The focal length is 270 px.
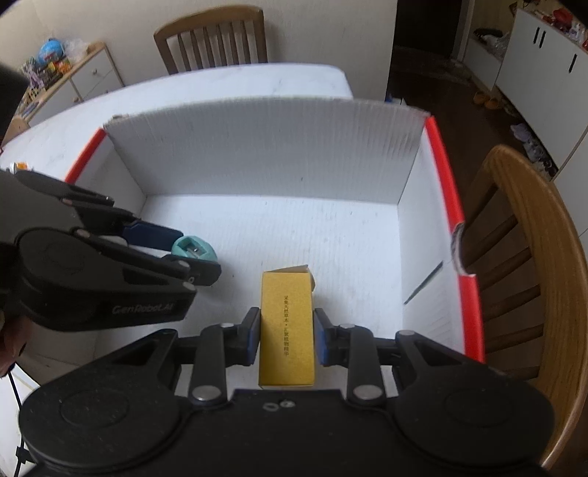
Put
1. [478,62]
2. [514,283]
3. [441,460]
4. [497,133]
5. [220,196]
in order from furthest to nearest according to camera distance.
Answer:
[478,62] > [497,133] > [514,283] > [220,196] > [441,460]

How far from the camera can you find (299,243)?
0.239m

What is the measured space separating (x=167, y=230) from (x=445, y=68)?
2.793 metres

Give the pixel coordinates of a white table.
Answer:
(221, 84)

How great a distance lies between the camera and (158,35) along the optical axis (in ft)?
2.432

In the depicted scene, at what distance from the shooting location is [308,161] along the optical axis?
0.220 meters

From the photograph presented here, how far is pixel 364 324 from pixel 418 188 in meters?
0.112

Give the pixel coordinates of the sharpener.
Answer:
(194,250)

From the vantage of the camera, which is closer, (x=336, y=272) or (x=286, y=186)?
(x=336, y=272)

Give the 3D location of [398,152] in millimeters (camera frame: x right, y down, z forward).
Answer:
(86, -76, 193)

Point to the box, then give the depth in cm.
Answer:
(265, 147), 21.2 cm

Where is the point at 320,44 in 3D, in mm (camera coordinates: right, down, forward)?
(136, -864, 903)

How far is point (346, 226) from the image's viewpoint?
9.56 inches

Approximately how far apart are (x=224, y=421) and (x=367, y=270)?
193 millimetres

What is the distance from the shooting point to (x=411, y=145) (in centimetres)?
18.4

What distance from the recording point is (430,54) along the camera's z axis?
190.2cm

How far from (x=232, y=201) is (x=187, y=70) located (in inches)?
41.93

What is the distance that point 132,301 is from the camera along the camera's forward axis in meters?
0.095

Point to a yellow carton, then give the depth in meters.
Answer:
[287, 330], 0.133 meters

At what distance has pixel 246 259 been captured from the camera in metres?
0.235

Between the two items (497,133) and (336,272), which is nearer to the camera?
(336,272)
